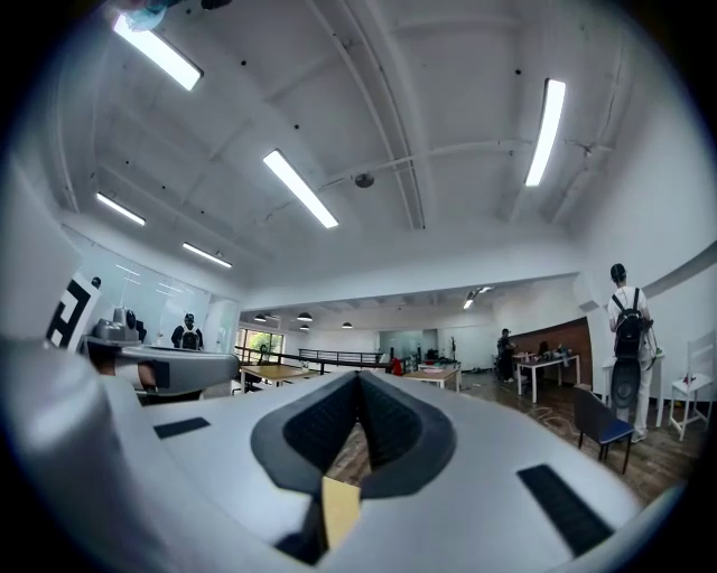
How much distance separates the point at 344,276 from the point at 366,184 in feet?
6.996

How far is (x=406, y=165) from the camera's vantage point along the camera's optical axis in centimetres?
206.4

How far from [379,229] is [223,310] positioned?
209.90 inches

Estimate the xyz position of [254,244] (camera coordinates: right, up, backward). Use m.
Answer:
(-2.911, 1.224, -4.131)

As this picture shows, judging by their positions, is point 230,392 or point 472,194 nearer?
point 472,194

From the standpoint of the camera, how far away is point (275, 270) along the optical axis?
468.2 centimetres

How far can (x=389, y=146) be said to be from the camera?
1.765 metres

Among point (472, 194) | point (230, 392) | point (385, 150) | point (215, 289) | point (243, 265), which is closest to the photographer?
point (385, 150)

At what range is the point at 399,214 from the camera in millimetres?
3125

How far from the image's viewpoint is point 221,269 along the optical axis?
166.76 inches

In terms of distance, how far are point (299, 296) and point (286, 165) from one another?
9.667 ft

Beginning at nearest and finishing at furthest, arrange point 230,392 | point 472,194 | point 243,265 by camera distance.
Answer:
point 472,194 → point 230,392 → point 243,265

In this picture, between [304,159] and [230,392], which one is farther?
[230,392]

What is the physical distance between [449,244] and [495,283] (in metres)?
1.075

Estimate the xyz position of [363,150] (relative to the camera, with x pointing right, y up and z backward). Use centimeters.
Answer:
(3.8, 191.6, -195.3)

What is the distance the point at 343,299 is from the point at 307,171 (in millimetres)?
2385

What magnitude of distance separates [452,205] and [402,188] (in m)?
1.088

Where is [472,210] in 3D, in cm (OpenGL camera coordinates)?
(214.2, 150.3, -273.9)

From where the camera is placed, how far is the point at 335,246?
13.025 ft

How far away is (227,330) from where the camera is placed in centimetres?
430.6

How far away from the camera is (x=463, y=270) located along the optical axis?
8.687 feet

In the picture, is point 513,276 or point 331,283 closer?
point 513,276

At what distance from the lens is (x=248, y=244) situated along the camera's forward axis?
13.483 feet
